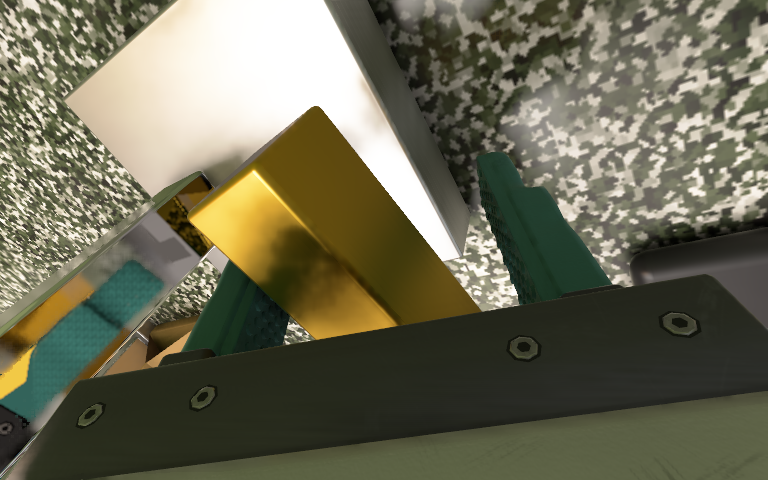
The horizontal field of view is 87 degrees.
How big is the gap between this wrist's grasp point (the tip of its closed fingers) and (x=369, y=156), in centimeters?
2.1

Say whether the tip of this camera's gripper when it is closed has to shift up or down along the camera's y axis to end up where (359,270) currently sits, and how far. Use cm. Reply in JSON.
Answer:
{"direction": "down", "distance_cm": 2.2}

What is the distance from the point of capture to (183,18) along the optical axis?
5.74 inches

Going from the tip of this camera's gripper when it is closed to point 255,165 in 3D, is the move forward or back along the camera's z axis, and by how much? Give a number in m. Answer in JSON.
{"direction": "back", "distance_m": 0.069}

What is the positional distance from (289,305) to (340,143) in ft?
0.15

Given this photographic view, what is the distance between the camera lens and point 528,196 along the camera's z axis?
4.38 inches

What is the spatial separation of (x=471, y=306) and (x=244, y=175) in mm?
83

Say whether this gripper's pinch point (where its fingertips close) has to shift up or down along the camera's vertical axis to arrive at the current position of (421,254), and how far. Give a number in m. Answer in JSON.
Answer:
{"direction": "down", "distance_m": 0.019}

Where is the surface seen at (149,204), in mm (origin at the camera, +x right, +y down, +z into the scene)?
(-102, -15, 177)

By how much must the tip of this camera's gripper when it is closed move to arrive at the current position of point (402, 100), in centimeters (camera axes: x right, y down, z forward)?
(0.6, -4.1, 1.1)

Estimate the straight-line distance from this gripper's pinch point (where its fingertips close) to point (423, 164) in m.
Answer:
0.03

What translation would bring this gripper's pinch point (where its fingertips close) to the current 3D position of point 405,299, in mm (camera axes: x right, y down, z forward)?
(4, 30, -46)

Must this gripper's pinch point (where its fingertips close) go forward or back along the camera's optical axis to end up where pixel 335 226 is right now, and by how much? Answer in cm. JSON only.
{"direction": "back", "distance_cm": 5.8}

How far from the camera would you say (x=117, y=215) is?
0.28m

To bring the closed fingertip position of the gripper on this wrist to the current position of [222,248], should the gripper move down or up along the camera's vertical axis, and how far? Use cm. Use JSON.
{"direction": "down", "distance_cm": 1.7}

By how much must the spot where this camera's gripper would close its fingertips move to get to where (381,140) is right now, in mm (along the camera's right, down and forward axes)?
(-2, -23, 3)

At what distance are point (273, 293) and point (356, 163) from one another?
41mm

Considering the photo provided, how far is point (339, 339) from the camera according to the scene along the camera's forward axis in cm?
6.8

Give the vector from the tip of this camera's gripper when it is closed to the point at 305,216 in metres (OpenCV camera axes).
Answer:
(-0.019, 0.010, -0.064)

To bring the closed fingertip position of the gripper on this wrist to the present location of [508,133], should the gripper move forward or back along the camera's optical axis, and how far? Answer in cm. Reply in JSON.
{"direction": "forward", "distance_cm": 2.4}
